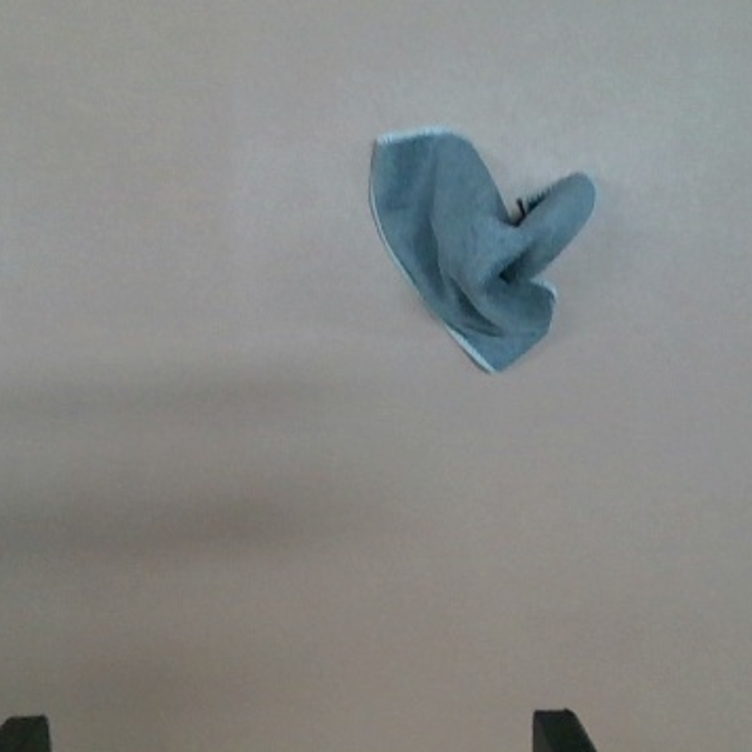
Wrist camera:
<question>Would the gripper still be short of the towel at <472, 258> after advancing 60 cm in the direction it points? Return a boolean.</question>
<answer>False</answer>
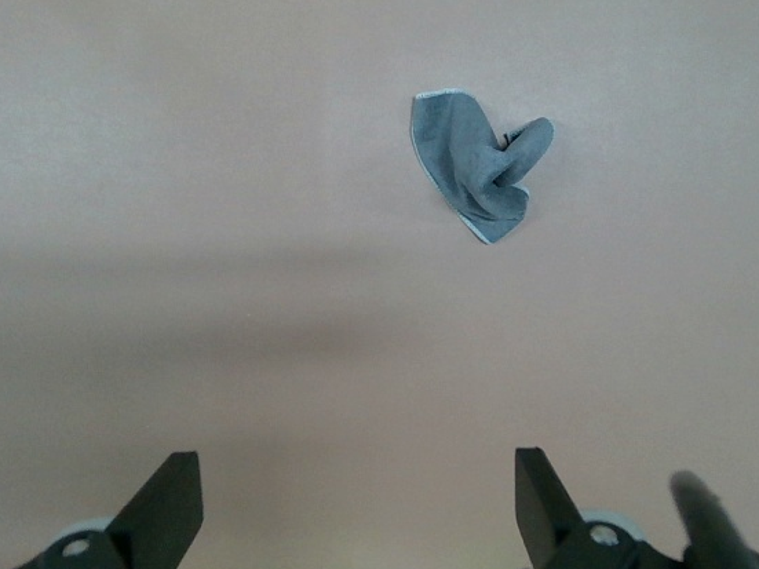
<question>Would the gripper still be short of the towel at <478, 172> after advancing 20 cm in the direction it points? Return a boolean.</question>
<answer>True</answer>
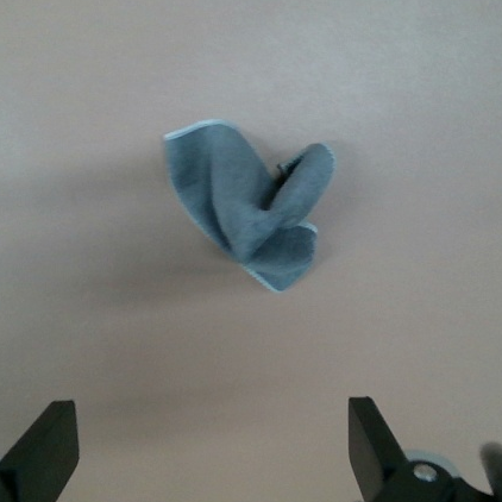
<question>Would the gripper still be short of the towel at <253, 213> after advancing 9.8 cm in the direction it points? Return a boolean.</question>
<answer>True</answer>
